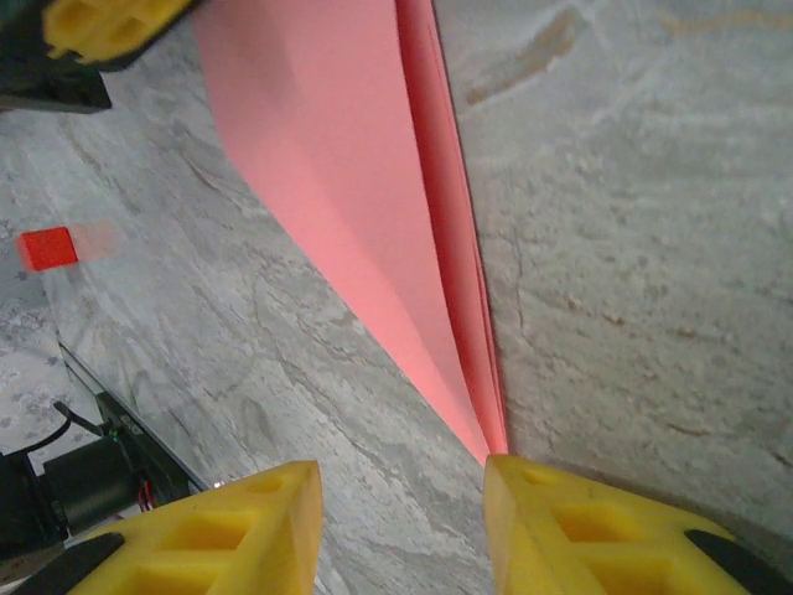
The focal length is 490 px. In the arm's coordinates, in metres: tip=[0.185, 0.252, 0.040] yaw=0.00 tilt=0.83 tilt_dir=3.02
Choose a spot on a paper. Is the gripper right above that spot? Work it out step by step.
Paper: at (348, 155)
Going straight down, the gripper lands at: (484, 426)
Offset right in the picture: about -0.042 m
Offset up in the picture: about 0.058 m
Picture right, in the arm's axes = (cos(yaw), sin(yaw)) = (cos(0.00), sin(0.00)) = (1.000, 0.000)
Picture up, in the arm's axes = (-sin(yaw), cos(yaw)) = (0.000, 1.000)
Move = offset right * picture right + offset up * picture up = -0.042 * (1.000, 0.000) + 0.058 * (0.000, 1.000) = (-0.042, 0.058) m
Target = tip + move = (0.185, 0.252) + (-0.042, 0.058) = (0.143, 0.310) m
Distance to move = sqrt((-0.042)^2 + 0.058^2) = 0.072 m
Lined up (within 0.02 m)? 0.072 >= 0.02, so no
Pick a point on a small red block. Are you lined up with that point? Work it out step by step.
Small red block: at (45, 248)
Going straight down, the gripper lands at: (484, 426)
Offset right in the picture: about -0.398 m
Offset up in the picture: about -0.021 m (measured in the arm's xy plane; from this camera angle, the point appears above the landing spot)
Picture right, in the arm's axes = (cos(yaw), sin(yaw)) = (cos(0.00), sin(0.00)) = (1.000, 0.000)
Picture up, in the arm's axes = (-sin(yaw), cos(yaw)) = (0.000, 1.000)
Move = offset right * picture right + offset up * picture up = -0.398 * (1.000, 0.000) + (-0.021) * (0.000, 1.000) = (-0.398, -0.021) m
Target = tip + move = (0.185, 0.252) + (-0.398, -0.021) = (-0.213, 0.231) m
Distance to move = sqrt((-0.398)^2 + (-0.021)^2) = 0.399 m
Lined up (within 0.02 m)? 0.399 >= 0.02, so no
